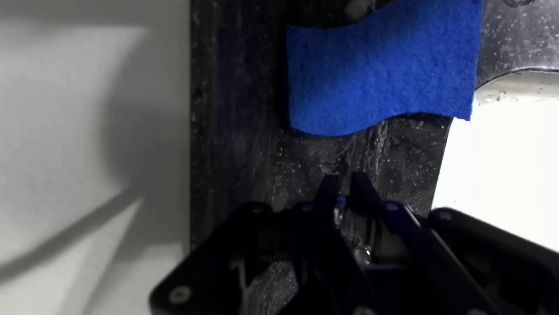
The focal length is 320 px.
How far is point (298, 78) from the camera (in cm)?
21.0
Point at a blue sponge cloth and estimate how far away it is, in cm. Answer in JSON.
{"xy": [381, 68], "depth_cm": 19.5}
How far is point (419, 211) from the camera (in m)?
0.231
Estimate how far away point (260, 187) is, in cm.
22.9
